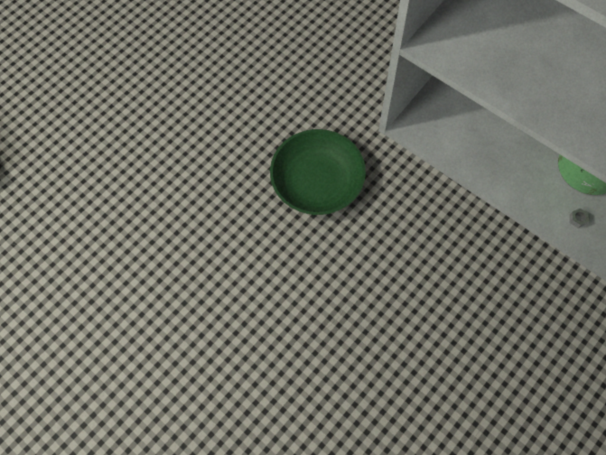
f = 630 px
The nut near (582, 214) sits 0.633 m from the camera.
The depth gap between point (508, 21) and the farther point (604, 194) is 0.089 m.
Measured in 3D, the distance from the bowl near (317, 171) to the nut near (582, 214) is 0.272 m.
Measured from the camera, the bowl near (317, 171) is 0.668 m away.
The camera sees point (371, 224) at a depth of 0.649 m.
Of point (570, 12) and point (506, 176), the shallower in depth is point (570, 12).
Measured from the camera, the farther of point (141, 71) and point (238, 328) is point (141, 71).
